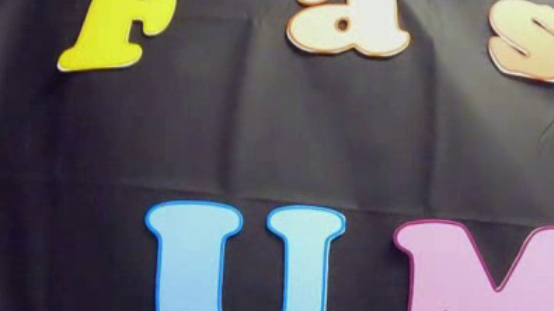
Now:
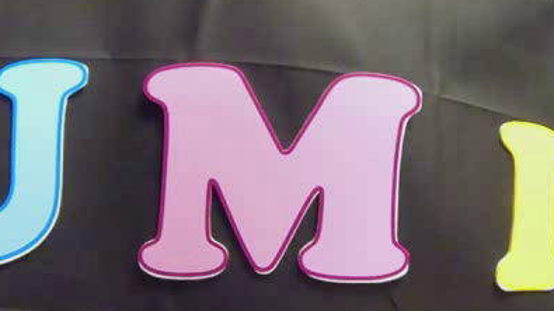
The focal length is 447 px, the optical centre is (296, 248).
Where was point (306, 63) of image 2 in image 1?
[511, 220]
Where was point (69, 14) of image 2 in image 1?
[321, 164]
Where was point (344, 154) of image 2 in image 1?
[538, 290]
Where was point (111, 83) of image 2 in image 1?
[361, 229]
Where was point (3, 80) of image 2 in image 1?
[274, 222]
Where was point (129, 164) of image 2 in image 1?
[384, 296]
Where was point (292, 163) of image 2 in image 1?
[502, 298]
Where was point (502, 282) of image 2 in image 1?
out of view
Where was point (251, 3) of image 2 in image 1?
[468, 167]
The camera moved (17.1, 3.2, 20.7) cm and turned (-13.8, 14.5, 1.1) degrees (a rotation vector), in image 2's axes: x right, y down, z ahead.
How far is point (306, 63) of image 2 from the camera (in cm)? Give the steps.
In image 1: (511, 220)
Lens distortion: too large to triangulate
Depth by eye ≈ 56.1 cm
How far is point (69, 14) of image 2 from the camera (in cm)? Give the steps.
In image 1: (321, 164)
Lens distortion: too large to triangulate
Depth by eye ≈ 46.3 cm
